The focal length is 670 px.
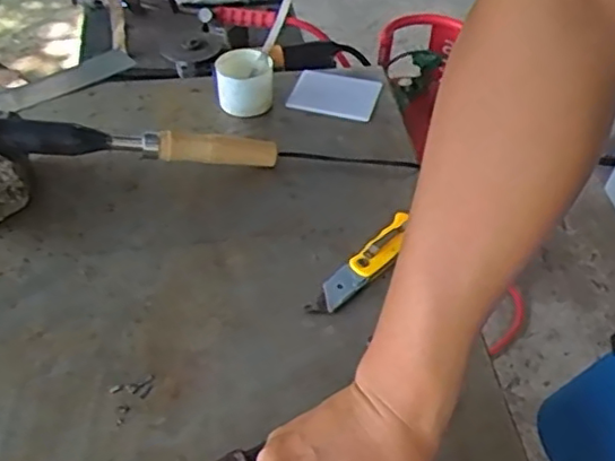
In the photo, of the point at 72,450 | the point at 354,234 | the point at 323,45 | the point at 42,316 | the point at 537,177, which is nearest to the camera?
the point at 537,177

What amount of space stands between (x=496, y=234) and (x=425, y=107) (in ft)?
3.272

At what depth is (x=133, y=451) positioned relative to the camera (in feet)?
1.604

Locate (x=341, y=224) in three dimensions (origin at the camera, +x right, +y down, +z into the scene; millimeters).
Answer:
(34, -6, 661)

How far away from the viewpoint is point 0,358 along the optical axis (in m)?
0.545

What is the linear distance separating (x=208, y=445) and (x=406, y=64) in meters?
0.958

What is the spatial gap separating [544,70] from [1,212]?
0.528 metres

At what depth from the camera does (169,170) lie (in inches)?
27.99

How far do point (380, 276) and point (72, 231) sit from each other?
298mm

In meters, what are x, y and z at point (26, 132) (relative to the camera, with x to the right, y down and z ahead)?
(-0.261, -0.091, 0.620)

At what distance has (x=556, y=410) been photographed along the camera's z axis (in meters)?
0.715

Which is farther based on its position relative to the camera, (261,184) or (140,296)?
(261,184)

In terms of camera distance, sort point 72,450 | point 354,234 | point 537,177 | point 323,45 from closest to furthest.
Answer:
point 537,177
point 72,450
point 354,234
point 323,45

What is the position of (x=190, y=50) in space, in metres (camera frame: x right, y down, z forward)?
(-0.182, -0.280, 1.040)

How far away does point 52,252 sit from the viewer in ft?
2.062

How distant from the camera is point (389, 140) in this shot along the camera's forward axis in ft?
2.449

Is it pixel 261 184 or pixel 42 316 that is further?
pixel 261 184

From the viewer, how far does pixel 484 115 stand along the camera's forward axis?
0.326 m

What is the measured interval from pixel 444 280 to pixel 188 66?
0.793 metres

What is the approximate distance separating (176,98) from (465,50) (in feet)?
1.722

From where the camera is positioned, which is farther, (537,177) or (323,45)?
(323,45)

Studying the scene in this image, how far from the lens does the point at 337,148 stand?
740 millimetres

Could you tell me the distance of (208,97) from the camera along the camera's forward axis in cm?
80.4
